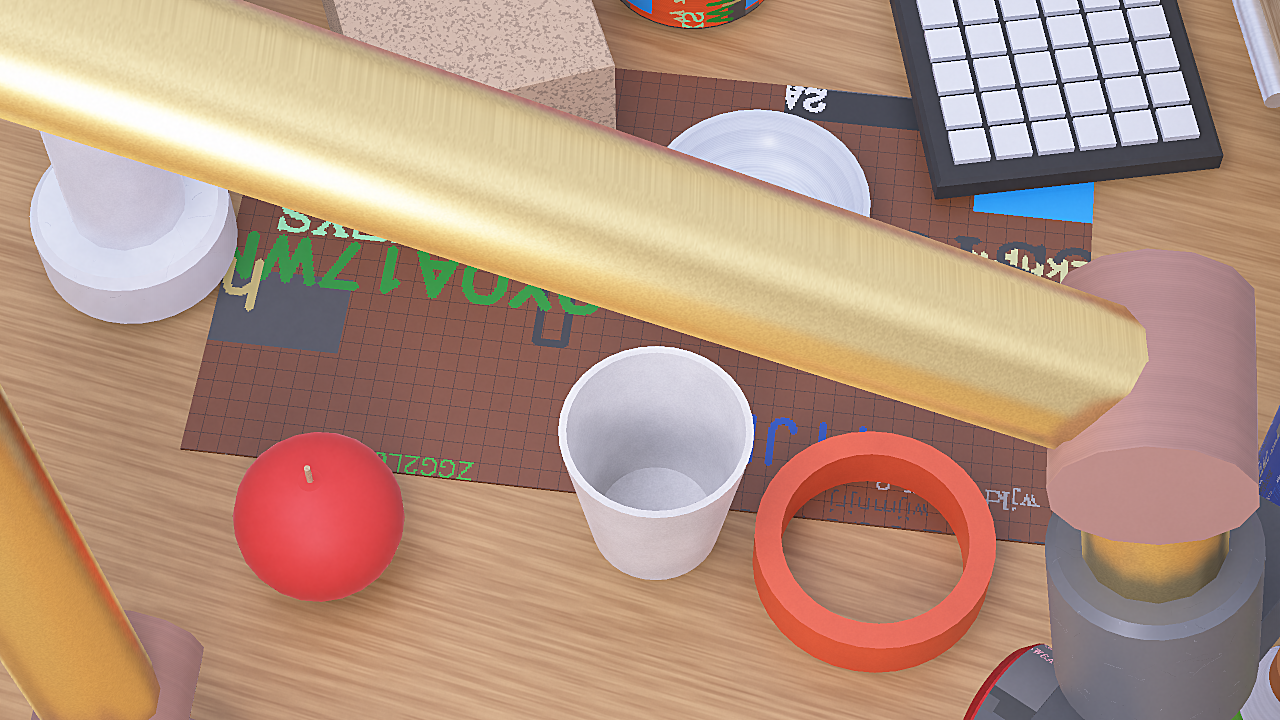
depth from camera for the cup at (655,456)
A. 189.8 cm B. 104.1 cm
Answer: B.
Report the depth value at point (519,22).
A. 182.9 cm B. 311.9 cm C. 107.2 cm
Answer: C.
Estimate how far from the lens point (550,90) is.
A. 176.0 cm B. 106.4 cm
Answer: B.
Can you tell how far point (952,101) is from the camera?
A. 689.7 cm B. 377.0 cm C. 206.0 cm D. 112.6 cm
Answer: D.
please estimate depth for point (983,599)
A. 170.5 cm B. 287.3 cm C. 484.2 cm D. 101.2 cm
Answer: D.
What's the distance to point (898,550) from the camera position?
A. 258.4 cm B. 103.4 cm C. 408.7 cm D. 163.4 cm
Answer: B.
